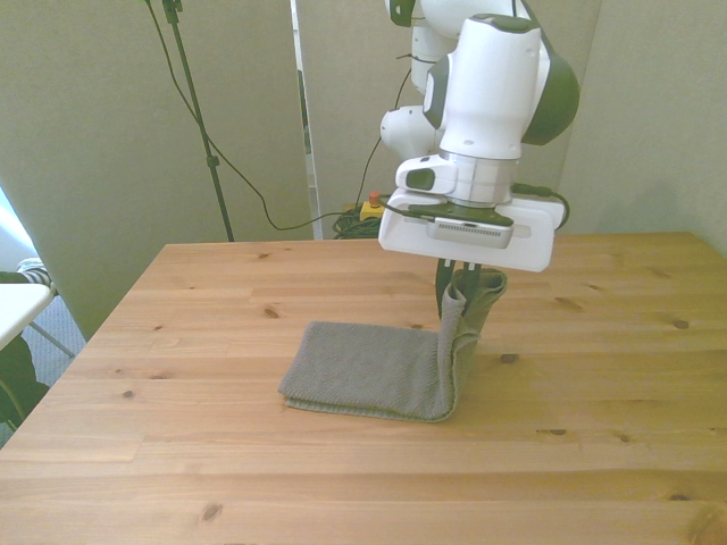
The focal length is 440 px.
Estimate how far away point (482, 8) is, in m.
0.605
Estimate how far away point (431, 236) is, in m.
0.516
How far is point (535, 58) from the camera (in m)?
0.417
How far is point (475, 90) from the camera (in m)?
0.425
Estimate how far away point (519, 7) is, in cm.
59.4
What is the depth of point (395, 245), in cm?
53.0
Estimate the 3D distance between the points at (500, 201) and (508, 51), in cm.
14.4
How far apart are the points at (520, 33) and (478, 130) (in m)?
0.090
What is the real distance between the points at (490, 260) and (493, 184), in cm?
9.7
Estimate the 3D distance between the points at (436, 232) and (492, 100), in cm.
15.4
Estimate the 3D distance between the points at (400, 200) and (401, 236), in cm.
4.6
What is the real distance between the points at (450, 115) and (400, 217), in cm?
12.4
